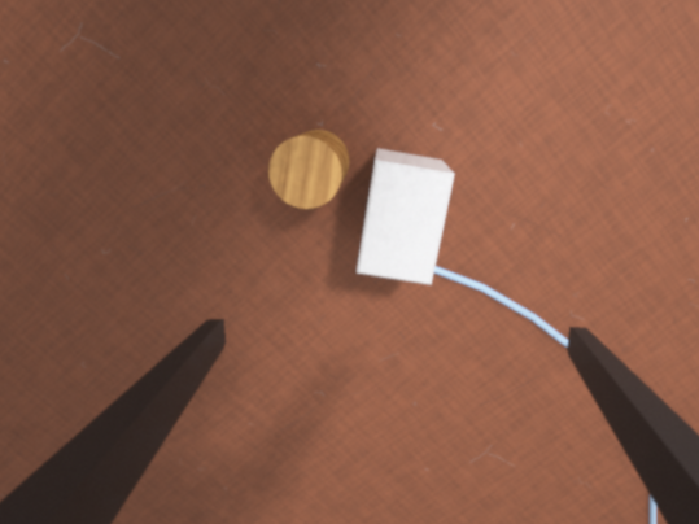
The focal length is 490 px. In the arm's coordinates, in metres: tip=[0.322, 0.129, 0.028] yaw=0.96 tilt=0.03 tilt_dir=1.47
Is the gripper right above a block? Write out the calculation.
Block: at (405, 217)
Where the gripper would land: (391, 216)
Error right in the picture ≈ 0.006 m
Error up in the picture ≈ -0.001 m
Picture right, in the arm's axes = (cos(yaw), sin(yaw)) = (cos(0.96), sin(0.96)) = (0.574, 0.819)
Picture up, in the arm's axes = (-sin(yaw), cos(yaw)) = (-0.819, 0.574)
Move = error right * picture right + error up * picture up = 0.006 * (0.574, 0.819) + (-0.001) * (-0.819, 0.574) = (0.004, 0.004) m
Target = tip + move = (0.322, 0.129) + (0.004, 0.004) = (0.326, 0.133) m
Distance to move = sqrt(0.004^2 + 0.004^2) = 0.006 m
Lined up (within 0.02 m)? 0.006 < 0.02, so yes
